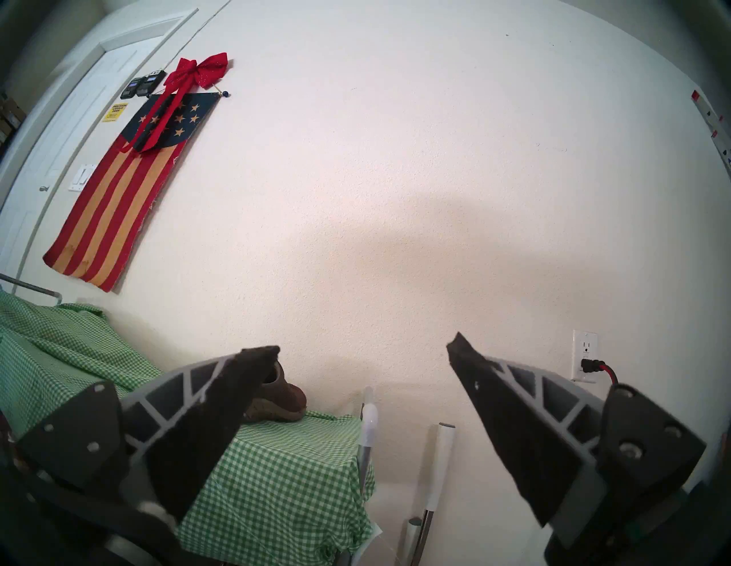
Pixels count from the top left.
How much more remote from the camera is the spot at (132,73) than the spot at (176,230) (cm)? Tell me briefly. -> Close to 25.9 cm.
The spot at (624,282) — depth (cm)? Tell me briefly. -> Roughly 59.3 cm from the viewpoint.
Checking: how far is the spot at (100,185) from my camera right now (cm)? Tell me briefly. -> I'd estimate 74.3 cm.
